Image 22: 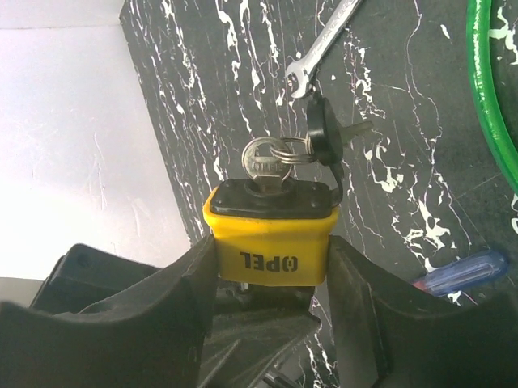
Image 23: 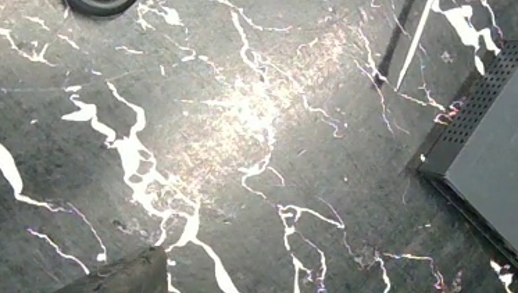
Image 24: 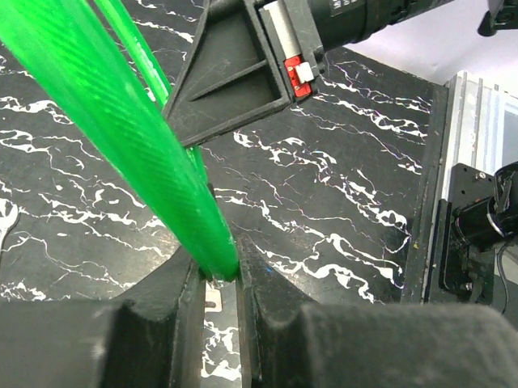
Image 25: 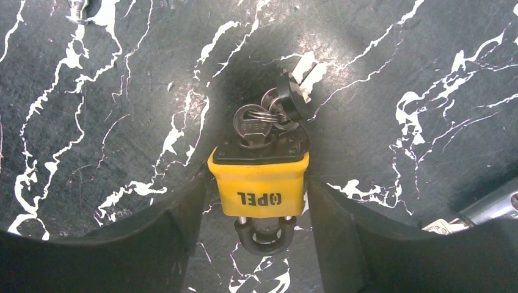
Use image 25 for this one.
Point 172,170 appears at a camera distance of 6 inches.
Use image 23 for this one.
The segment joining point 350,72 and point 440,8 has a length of 3 inches.
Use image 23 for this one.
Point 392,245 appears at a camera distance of 13 inches.
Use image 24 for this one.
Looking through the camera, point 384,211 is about 20 inches away.
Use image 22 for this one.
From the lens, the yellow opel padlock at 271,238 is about 5 inches away.
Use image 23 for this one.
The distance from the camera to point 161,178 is 11 inches.
